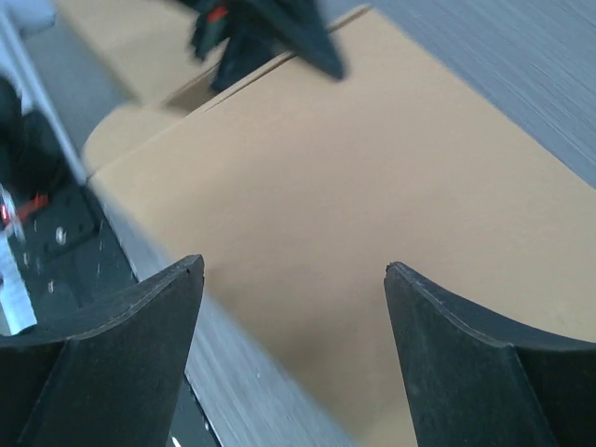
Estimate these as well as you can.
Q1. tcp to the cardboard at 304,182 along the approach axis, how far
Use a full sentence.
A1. Ignoring sideways offset, the cardboard at 304,182 is ahead of the fingertips along the gripper's axis by 7.5 cm.

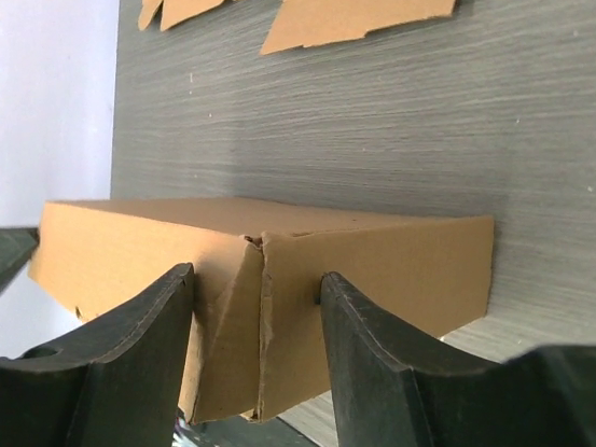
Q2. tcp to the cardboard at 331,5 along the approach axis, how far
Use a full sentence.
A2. Ignoring sideways offset, the cardboard at 331,5 is ahead of the fingertips along the gripper's axis by 26.0 cm.

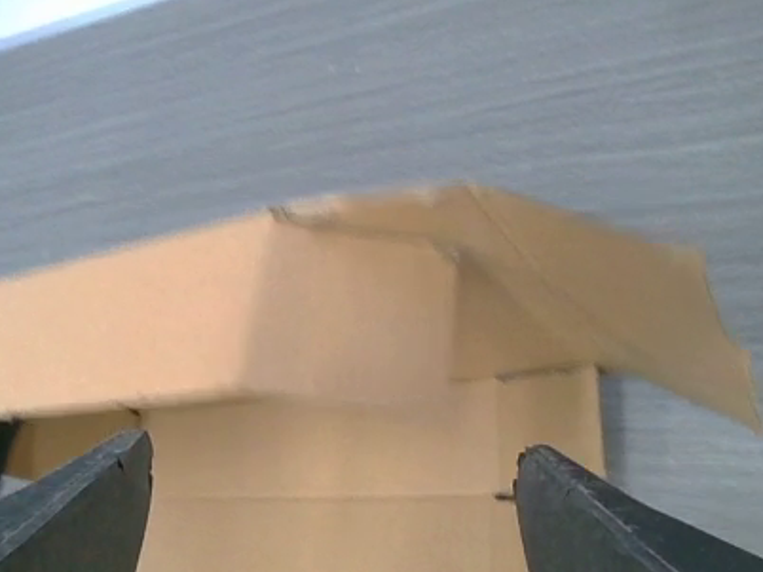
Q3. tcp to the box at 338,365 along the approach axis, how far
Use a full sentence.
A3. Ignoring sideways offset, the box at 338,365 is ahead of the fingertips along the gripper's axis by 6.6 cm.

